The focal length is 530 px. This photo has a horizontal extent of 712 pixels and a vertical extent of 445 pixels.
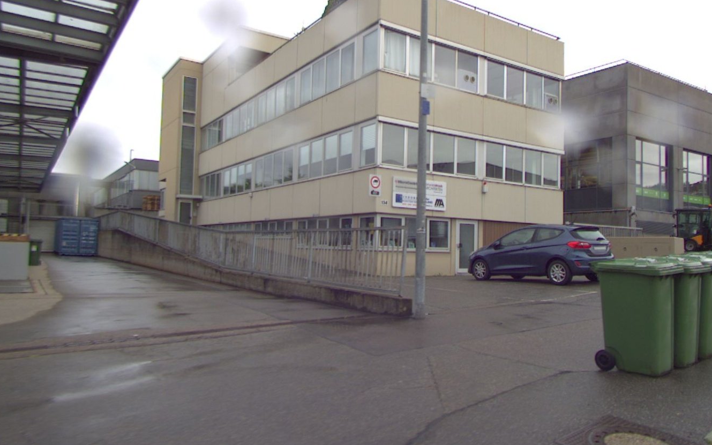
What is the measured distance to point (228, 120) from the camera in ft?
106

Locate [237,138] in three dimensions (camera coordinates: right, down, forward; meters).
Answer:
(-6.74, -4.59, 29.95)

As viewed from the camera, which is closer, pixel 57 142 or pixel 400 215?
pixel 400 215

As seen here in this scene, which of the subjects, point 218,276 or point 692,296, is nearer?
point 692,296

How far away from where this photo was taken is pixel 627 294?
520cm

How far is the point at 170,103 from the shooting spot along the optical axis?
3738 cm

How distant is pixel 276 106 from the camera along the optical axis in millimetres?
26103

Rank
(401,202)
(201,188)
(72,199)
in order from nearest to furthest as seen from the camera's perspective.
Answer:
(401,202) → (201,188) → (72,199)

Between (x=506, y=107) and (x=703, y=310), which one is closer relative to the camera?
(x=703, y=310)

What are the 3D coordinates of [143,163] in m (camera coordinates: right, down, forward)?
(-20.85, -5.54, 51.81)

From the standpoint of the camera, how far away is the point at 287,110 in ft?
80.1

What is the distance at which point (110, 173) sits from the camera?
64.3 metres

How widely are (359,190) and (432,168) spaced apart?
2.84 meters

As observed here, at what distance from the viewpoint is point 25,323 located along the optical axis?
7.51 meters

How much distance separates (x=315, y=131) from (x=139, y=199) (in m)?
35.3

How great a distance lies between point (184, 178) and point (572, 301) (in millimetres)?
30493

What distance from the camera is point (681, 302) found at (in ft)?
17.6

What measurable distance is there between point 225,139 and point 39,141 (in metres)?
12.9

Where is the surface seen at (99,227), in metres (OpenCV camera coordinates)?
(-18.77, 0.35, 38.75)

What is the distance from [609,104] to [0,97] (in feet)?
86.2

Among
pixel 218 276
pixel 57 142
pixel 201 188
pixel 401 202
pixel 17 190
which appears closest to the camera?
pixel 218 276

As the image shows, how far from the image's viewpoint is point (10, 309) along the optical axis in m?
8.44

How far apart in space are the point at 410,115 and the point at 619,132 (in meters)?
13.8
